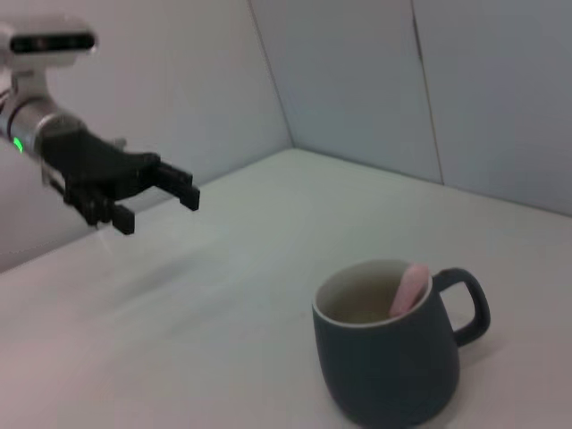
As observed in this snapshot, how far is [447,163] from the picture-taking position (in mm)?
650

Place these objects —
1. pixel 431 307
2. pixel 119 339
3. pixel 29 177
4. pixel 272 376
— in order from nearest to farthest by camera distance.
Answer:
pixel 431 307 → pixel 272 376 → pixel 119 339 → pixel 29 177

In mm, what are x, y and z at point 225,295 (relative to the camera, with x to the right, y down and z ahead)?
(-70, 84, 573)

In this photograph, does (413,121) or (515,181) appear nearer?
(515,181)

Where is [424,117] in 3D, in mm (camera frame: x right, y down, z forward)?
(158, -117, 647)

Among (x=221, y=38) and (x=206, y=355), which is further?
(x=221, y=38)

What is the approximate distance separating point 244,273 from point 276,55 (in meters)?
0.45

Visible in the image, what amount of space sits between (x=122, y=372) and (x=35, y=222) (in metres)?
0.44

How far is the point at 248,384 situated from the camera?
0.43 metres

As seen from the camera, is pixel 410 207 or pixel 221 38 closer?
pixel 410 207

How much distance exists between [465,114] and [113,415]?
0.45 meters

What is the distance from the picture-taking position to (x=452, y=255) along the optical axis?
52.5 cm

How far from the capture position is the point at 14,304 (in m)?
0.70

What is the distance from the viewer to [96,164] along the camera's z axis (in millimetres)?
495

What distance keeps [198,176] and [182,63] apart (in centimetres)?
19.1

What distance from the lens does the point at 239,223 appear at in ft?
2.43

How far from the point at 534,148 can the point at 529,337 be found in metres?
0.21

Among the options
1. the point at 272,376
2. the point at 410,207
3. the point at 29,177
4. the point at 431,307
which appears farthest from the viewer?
the point at 29,177

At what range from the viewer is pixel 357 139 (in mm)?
800

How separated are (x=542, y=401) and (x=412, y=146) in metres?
0.40

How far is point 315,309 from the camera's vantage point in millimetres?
345

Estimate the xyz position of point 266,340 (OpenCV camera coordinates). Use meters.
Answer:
(-0.022, 0.111, 0.481)

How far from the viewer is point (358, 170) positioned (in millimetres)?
802
